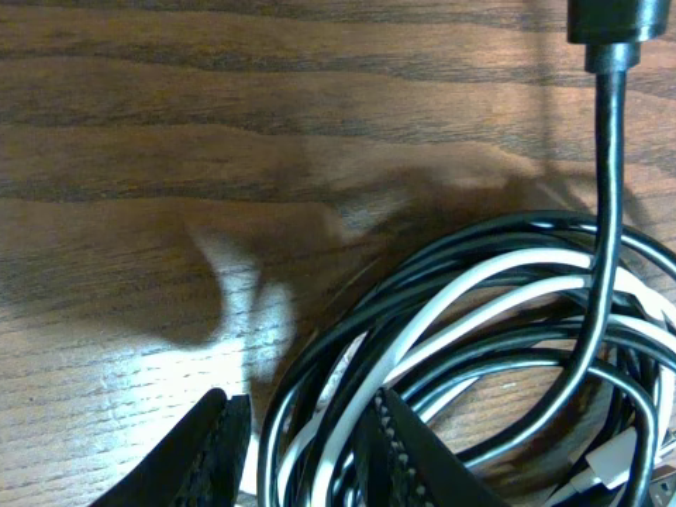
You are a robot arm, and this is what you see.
Compute the depth of the surface at (538, 90) in camera coordinates. (Unit: centimetres) No need to be exact. -> 11 cm
Compute the depth of the surface at (40, 255) in camera coordinates. (Unit: centimetres) No need to be exact. -> 9 cm
Compute the depth of the surface at (59, 475) in camera coordinates. (Unit: centimetres) No need to be exact. -> 10 cm
Compute the depth of the surface at (172, 41) in camera coordinates. (Unit: centimetres) No need to be exact. -> 8 cm
Compute the depth of the surface at (231, 127) in camera coordinates. (Unit: centimetres) No need to be exact. -> 9 cm
Compute the depth of the surface at (469, 55) in camera coordinates. (Unit: centimetres) No need to be exact. -> 10 cm
Determine whether the surface at (548, 230) is positioned at a distance of less than 5.4 cm from the camera. (Y/N) -> N
